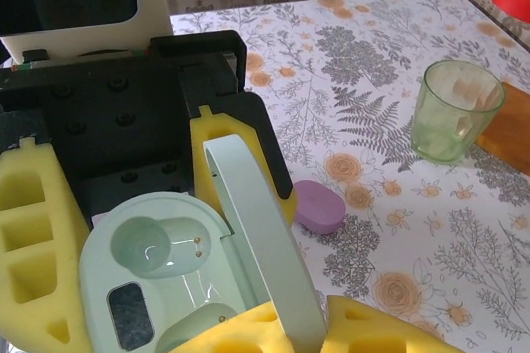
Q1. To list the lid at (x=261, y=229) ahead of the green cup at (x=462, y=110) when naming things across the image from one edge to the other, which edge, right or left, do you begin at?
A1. left

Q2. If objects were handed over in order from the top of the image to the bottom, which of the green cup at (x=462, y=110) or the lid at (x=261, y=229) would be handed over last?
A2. the lid

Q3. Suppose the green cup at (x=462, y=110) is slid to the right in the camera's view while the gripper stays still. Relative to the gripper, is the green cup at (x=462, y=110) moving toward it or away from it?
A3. away from it

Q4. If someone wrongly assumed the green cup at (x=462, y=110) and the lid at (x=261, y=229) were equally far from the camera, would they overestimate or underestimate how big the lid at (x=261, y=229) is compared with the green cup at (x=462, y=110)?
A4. overestimate

